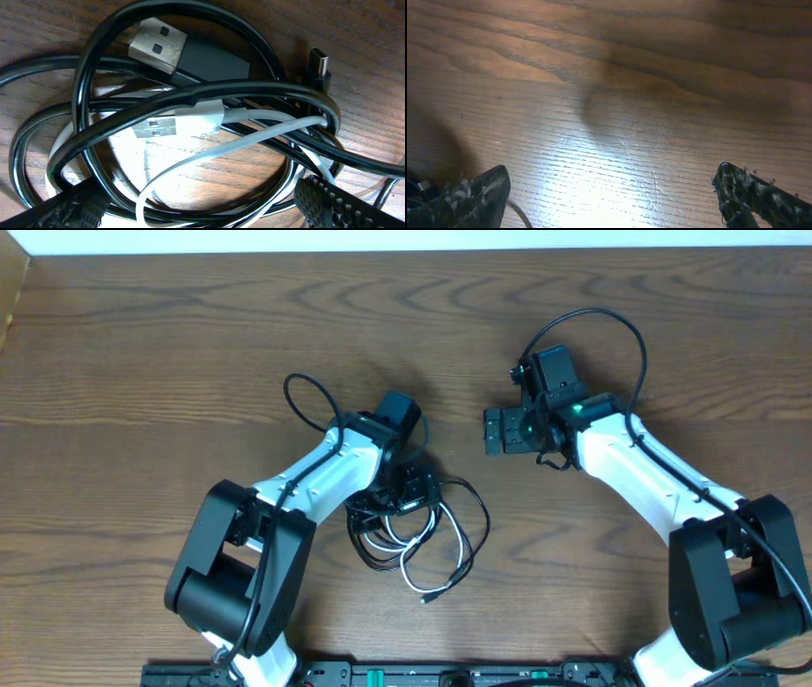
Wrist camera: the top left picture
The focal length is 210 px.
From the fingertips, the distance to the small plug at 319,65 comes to 7.0 centimeters.
